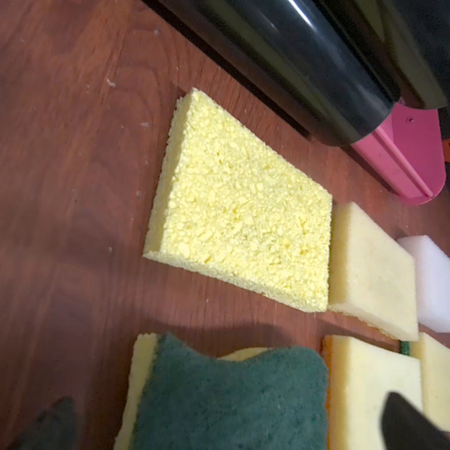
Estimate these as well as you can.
Operator: Tell me if the pale yellow sponge @ x=241, y=212 is wider than 10 centimeters. True or false?
Robot: false
Operator: distance from camera to the pale yellow sponge @ x=241, y=212? A rough figure will do.
Robot: approximately 16 centimeters
